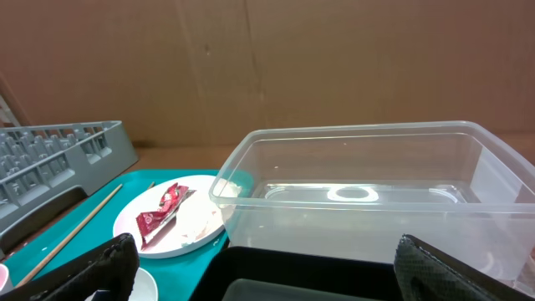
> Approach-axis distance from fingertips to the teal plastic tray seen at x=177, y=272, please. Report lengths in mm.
Looking down the gripper's axis, the fingertips are behind the teal plastic tray seen at x=177, y=272 by 163 mm.
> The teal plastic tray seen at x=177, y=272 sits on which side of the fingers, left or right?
Relative to the end effector, the teal plastic tray seen at x=177, y=272 falls on the left.
